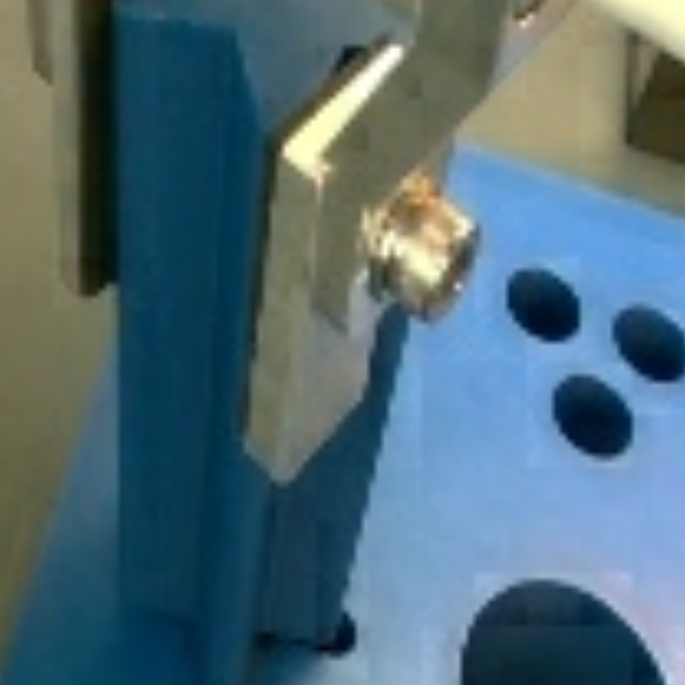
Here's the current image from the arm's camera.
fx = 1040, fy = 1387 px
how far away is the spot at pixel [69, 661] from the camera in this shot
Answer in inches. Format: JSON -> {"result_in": 7.5}
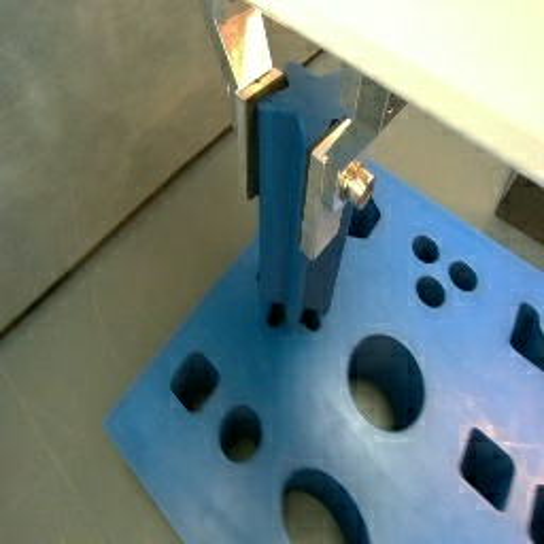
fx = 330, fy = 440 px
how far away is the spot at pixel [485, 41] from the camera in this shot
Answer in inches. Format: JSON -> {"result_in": 2.6}
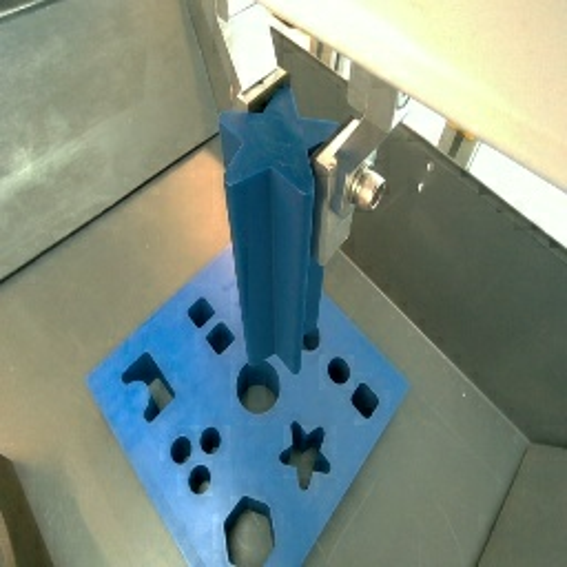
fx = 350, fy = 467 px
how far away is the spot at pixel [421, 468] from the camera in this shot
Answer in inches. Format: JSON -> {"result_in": 14.3}
